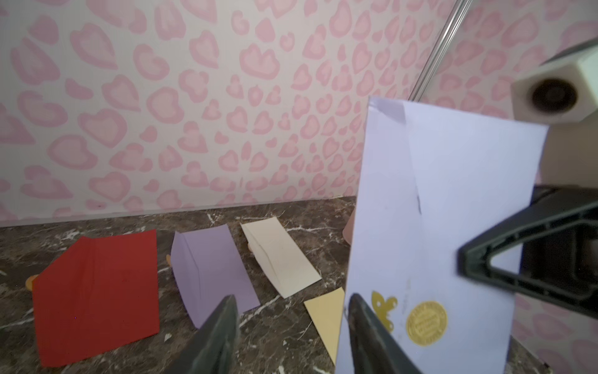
[INFO] end effector lateral offset to the upright envelope at (437, 226): Right: 8.0 cm.
[INFO] fingertip approach distance the upright envelope at (437, 226): 3.1 cm.
[INFO] the gold seal at (426, 323) relative to gripper: Right: 7.5 cm; down: 2.8 cm; forward: 0.9 cm.
[INFO] the upright envelope at (437, 226) up/down offset (gripper frame): Up: 1.7 cm.
